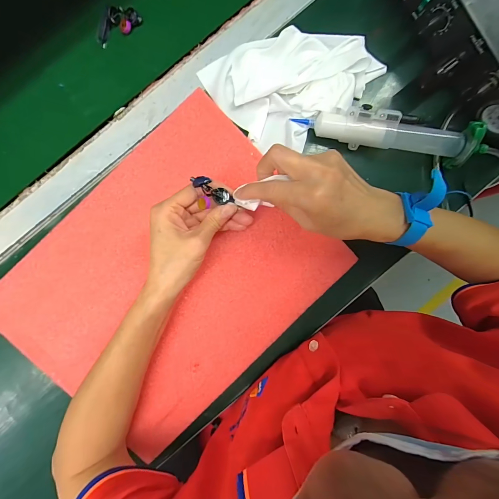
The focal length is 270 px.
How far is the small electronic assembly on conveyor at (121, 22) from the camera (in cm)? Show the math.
Opposite edges: (97, 40), (140, 16)
True size ≈ 5.3 cm
Size in the image = √((140 − 97)² + (40 − 16)²) = 49 px
Depth = focal length × true size ÷ size in the image = 270 × 5.3 ÷ 49 = 29.2 cm
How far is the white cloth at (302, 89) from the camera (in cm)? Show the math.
Opposite edges: (248, 138), (361, 35)
True size ≈ 16.5 cm
Size in the image = √((361 − 248)² + (138 − 35)²) = 153 px
Depth = focal length × true size ÷ size in the image = 270 × 16.5 ÷ 153 = 29.1 cm
